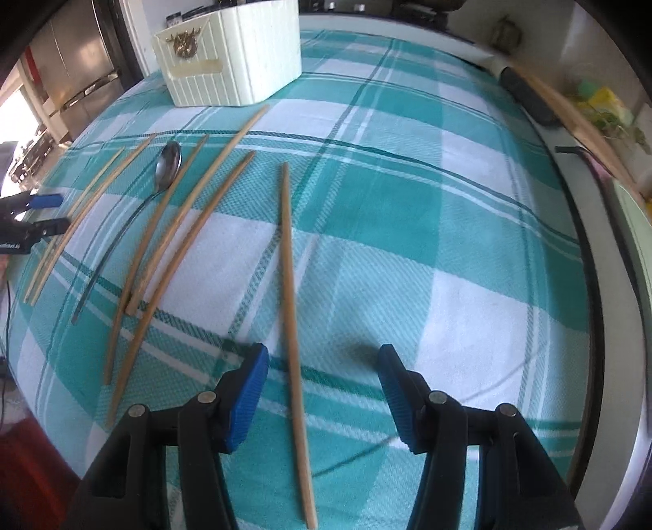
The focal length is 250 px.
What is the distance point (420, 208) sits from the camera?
161mm

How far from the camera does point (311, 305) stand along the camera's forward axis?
0.446ft

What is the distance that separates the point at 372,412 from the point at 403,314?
5.6 cm

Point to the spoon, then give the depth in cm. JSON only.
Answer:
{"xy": [162, 171], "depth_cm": 16.9}

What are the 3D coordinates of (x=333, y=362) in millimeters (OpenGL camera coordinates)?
(6, -41, -124)

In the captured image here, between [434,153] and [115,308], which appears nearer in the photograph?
[115,308]

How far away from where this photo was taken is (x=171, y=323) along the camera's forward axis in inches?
5.18

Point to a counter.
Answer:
(579, 121)

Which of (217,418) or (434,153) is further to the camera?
(434,153)

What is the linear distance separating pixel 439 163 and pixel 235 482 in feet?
0.886

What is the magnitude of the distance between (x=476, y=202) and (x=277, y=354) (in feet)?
0.596

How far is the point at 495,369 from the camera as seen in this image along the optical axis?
11.7 centimetres

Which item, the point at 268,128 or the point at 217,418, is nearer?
the point at 217,418

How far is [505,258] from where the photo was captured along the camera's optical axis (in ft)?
0.478

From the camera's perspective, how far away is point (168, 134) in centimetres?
21.3

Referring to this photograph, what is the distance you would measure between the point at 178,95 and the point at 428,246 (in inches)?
13.78

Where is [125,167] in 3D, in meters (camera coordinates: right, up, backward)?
(-0.221, 0.129, -0.196)

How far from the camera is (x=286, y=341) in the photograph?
129 millimetres

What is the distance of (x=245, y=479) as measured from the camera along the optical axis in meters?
0.097
